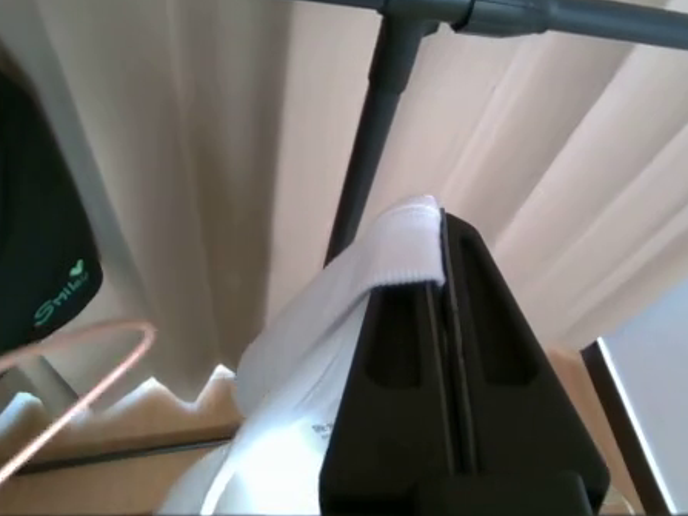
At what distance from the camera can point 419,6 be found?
232 millimetres

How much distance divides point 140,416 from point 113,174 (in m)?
0.884

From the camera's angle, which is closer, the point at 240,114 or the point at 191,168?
the point at 240,114

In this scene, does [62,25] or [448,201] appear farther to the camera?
[448,201]

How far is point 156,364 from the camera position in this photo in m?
1.155

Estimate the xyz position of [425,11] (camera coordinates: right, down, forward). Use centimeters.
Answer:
(4.0, -11.9, 23.5)

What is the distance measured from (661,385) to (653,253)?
432mm

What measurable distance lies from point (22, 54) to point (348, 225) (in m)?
0.330

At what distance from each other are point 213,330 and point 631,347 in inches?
44.15

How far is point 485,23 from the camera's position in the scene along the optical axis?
241 millimetres

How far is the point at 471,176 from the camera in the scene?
740 mm

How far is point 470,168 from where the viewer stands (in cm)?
71.2

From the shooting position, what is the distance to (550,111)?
634 mm

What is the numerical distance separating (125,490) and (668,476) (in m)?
1.352

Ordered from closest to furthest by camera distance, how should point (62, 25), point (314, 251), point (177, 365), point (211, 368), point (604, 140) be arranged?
point (62, 25)
point (604, 140)
point (314, 251)
point (177, 365)
point (211, 368)

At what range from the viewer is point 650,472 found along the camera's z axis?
128.5 cm

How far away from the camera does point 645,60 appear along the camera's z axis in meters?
0.561

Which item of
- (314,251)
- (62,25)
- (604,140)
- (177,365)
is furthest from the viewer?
(177,365)

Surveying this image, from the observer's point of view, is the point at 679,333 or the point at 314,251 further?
the point at 679,333

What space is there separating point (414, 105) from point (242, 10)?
0.770 feet

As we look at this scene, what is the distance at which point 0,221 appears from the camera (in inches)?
19.61

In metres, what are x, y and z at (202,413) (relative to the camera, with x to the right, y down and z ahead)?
(-0.355, 0.396, 1.316)

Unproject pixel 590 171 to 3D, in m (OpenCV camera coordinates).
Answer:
(0.389, -0.136, 0.746)
